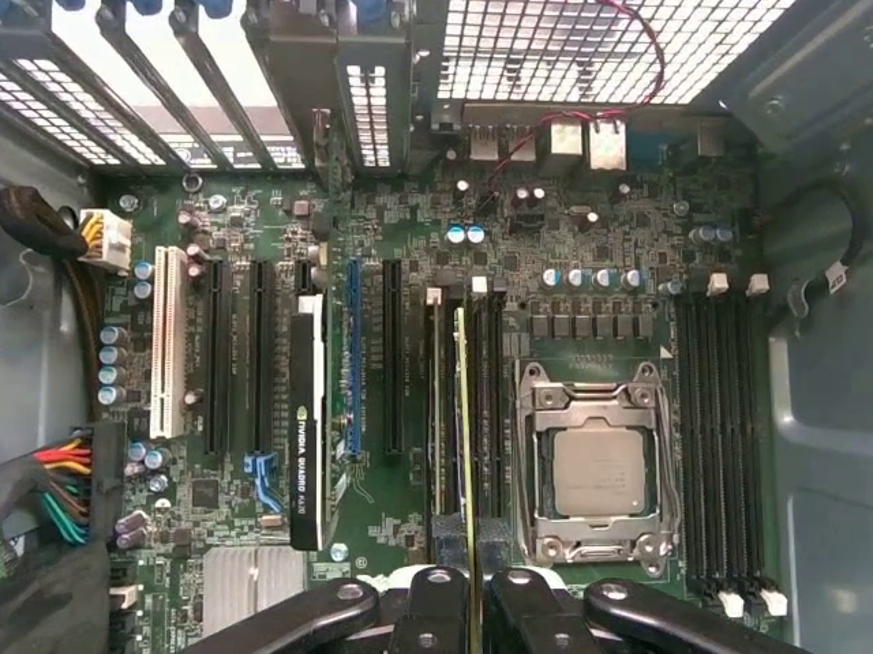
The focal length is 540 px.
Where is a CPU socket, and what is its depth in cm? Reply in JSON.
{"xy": [595, 493], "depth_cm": 25.1}
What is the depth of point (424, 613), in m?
0.10
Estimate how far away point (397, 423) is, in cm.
24.8
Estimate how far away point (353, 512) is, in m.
0.25
